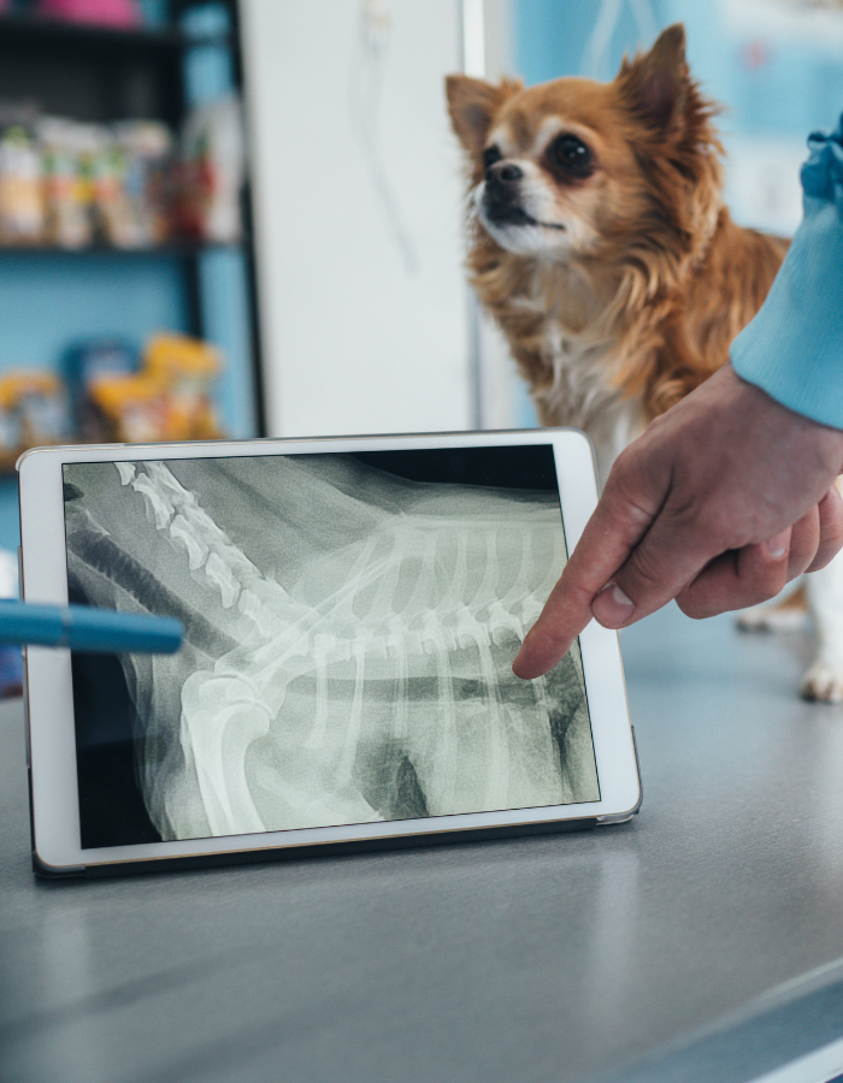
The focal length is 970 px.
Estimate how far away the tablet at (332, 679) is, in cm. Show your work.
Opposite edges: (23, 660), (622, 660)
True span: about 28.9 cm
Span in the image = 622 - 23 = 599 px
Distance from the camera = focal length * true span / span in the image = 970 * 28.9 / 599 = 46.8 cm
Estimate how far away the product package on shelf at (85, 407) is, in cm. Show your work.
Opposite edges: (100, 340), (100, 442)
True span: about 22.9 cm
Span in the image = 442 - 340 = 102 px
Distance from the camera = focal length * true span / span in the image = 970 * 22.9 / 102 = 217.8 cm
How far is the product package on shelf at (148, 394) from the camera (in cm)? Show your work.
Opposite edges: (89, 386), (210, 386)
True span: about 26.8 cm
Span in the image = 210 - 89 = 121 px
Distance from the camera = focal length * true span / span in the image = 970 * 26.8 / 121 = 214.8 cm
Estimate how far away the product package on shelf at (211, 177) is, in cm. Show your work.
Opposite edges: (211, 101), (211, 242)
True span: about 30.3 cm
Span in the image = 242 - 101 = 141 px
Distance from the camera = focal length * true span / span in the image = 970 * 30.3 / 141 = 208.4 cm
